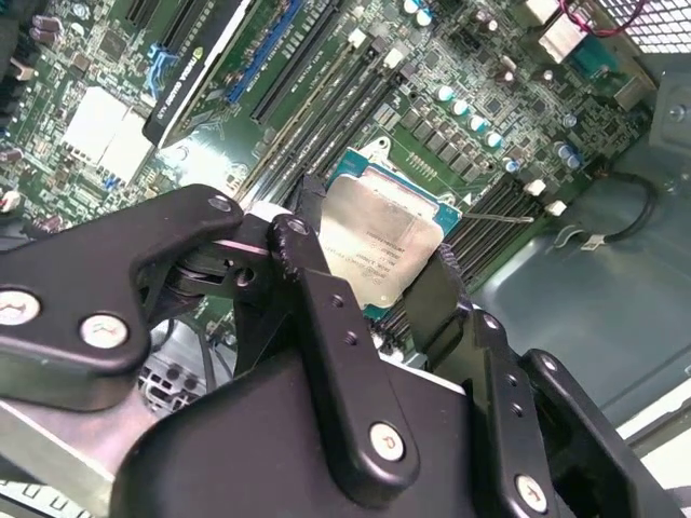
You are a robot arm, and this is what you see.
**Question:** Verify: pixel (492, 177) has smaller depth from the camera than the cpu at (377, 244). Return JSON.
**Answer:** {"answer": false}

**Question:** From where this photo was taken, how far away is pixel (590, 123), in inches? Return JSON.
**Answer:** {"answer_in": 10.1}

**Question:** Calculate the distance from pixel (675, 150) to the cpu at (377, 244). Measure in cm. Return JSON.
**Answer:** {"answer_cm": 16.0}

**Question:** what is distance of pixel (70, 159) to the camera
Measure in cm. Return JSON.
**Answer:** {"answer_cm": 26.7}

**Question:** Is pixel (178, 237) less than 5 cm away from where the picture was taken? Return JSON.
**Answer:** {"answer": false}

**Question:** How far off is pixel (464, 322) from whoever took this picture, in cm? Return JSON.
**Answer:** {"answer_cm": 12.5}

